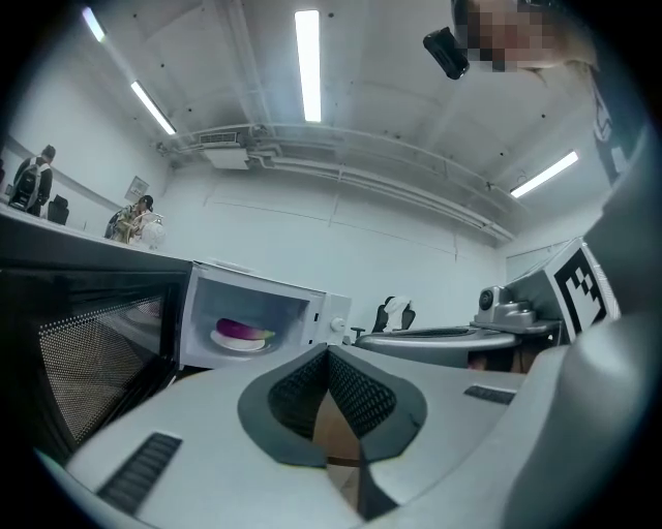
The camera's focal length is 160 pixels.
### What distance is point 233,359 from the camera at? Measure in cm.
29.7 cm

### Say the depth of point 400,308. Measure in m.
1.829 m

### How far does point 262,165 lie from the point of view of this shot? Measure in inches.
99.5 in

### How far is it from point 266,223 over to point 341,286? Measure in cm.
163.4 cm

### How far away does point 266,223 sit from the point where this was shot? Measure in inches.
97.8 in

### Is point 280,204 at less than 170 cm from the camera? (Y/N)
N

